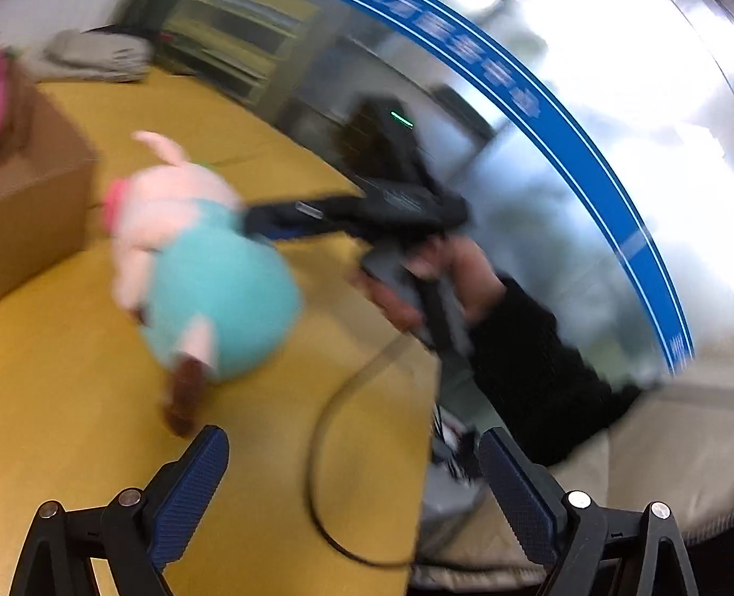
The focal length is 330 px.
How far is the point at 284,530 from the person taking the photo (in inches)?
6.73

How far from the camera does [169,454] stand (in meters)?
0.16

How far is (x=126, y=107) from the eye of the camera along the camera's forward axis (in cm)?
35.3

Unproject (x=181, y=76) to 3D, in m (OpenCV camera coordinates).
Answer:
(-0.434, -0.554, 0.571)

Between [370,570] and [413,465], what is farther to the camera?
[413,465]

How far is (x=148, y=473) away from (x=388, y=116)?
27.7 cm

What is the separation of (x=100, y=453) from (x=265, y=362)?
152 mm

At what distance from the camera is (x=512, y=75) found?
51.1cm

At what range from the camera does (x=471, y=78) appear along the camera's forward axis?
54.0cm

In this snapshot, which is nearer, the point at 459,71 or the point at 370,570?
the point at 370,570

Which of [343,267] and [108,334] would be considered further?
[343,267]

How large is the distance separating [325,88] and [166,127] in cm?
38.2

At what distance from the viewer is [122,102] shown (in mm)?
352

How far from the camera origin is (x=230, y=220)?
171 mm

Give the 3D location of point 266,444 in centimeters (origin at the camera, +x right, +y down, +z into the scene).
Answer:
(-7.1, 10.3, 21.0)

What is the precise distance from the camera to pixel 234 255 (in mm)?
163

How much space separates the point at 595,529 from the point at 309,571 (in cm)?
19.1

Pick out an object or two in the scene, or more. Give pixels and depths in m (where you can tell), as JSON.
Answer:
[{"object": "black cable", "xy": [311, 477]}, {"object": "pig", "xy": [198, 267], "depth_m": 0.154}]
